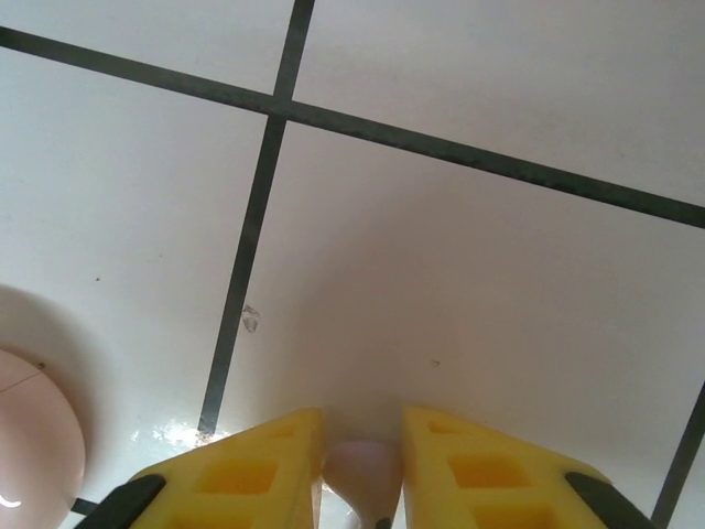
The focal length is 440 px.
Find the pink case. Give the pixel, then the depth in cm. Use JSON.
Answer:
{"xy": [28, 452], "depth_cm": 8.5}

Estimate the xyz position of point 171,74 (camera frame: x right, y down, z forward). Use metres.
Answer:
(-0.037, -0.040, 0.089)

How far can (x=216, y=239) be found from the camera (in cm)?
9.2

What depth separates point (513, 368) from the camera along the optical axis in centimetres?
9.0

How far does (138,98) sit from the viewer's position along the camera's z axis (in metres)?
0.090

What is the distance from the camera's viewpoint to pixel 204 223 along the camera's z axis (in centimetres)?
9.2

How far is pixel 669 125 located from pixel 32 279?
0.447 ft

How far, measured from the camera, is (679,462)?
0.090 meters

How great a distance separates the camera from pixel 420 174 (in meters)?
0.087

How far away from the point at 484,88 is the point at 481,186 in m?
0.019

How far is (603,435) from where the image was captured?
0.091 metres

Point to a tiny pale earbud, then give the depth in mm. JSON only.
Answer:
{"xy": [365, 472], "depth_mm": 92}

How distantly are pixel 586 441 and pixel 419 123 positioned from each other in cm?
7.5

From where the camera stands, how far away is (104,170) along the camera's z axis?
92 mm

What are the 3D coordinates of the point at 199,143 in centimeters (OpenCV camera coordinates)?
(-3.2, -2.6, 9.0)

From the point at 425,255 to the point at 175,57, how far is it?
2.56 inches
